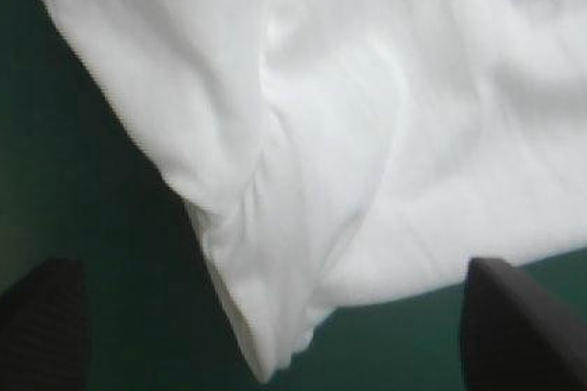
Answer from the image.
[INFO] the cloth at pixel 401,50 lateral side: right
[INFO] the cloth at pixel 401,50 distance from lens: 9 inches
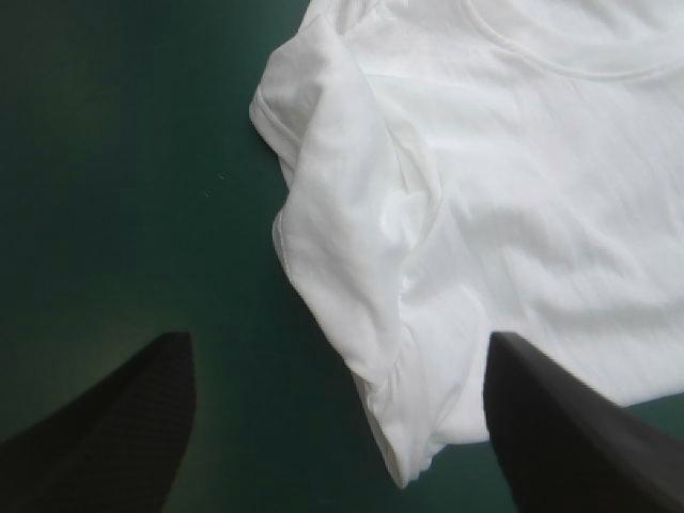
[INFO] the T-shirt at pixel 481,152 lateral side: right
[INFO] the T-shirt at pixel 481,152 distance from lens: 12 inches
